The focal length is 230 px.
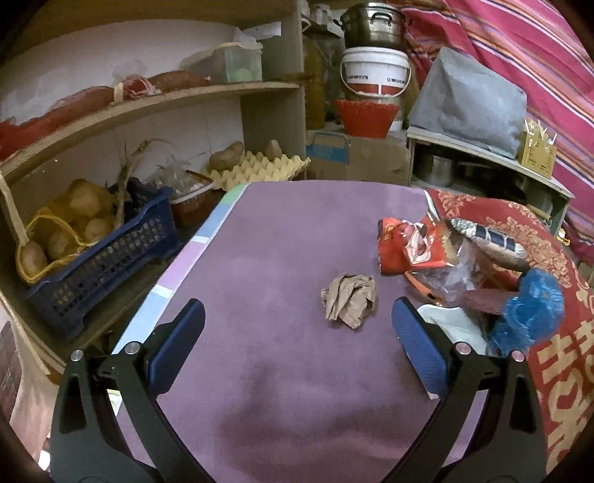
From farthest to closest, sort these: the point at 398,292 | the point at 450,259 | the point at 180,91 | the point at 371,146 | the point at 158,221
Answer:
the point at 371,146 > the point at 158,221 > the point at 180,91 > the point at 398,292 > the point at 450,259

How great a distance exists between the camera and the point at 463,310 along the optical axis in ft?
0.530

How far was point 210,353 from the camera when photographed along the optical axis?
169 millimetres

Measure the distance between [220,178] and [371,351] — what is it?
613mm

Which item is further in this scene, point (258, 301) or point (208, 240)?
point (208, 240)

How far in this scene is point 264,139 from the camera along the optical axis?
78.9cm

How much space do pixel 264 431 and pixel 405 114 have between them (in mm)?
1099

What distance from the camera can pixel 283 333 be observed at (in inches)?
7.35

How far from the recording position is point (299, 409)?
0.130m

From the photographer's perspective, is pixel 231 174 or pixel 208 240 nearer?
pixel 208 240

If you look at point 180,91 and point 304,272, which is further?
point 180,91

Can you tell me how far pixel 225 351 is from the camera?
0.562ft

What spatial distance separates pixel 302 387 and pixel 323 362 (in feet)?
0.090

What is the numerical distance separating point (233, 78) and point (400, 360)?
0.640m

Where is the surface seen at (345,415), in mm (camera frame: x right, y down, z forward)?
(34, 127, 123)

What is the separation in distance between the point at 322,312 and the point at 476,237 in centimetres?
16.8

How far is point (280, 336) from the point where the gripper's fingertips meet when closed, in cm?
7.5

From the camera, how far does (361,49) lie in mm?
657

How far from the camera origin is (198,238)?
0.311 meters

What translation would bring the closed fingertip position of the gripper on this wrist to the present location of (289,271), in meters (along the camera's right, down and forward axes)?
(-0.008, 0.003, 0.119)

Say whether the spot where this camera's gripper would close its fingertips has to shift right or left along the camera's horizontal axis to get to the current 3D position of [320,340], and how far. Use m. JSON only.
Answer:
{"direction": "right", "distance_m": 0.019}

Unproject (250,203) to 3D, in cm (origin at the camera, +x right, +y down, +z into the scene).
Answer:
(-8.0, -5.7, 38.2)

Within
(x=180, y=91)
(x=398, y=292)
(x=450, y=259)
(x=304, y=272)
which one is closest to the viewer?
(x=450, y=259)

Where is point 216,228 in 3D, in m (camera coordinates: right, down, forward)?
(-0.121, -0.012, 0.328)

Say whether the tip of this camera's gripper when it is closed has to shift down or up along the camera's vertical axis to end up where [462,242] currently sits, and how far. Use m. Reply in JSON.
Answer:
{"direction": "up", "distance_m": 0.029}

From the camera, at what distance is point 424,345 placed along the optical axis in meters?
0.071

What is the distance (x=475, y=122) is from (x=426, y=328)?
89.7 centimetres
